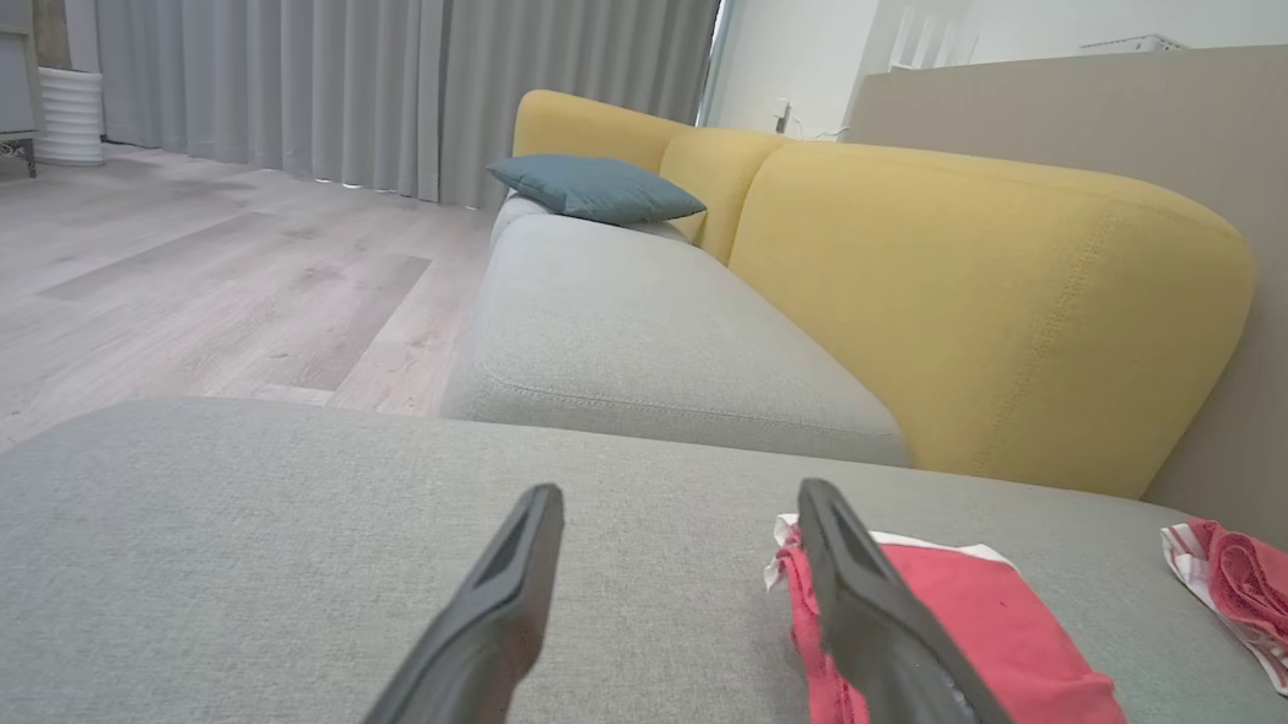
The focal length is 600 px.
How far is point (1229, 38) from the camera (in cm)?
99.2
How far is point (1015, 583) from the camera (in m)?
0.287
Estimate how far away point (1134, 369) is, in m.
0.670
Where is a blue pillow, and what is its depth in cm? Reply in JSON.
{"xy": [596, 185], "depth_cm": 162.7}
